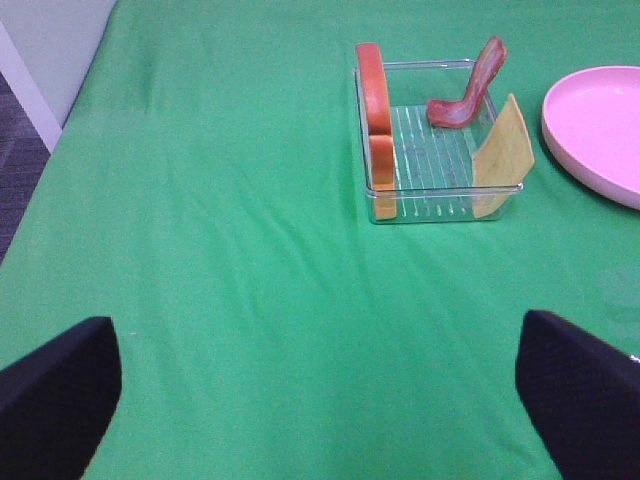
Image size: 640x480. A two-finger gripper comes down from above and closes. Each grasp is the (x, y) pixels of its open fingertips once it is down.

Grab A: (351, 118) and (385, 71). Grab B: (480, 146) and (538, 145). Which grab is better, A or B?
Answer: B

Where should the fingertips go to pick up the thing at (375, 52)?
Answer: [[438, 184], [481, 234]]

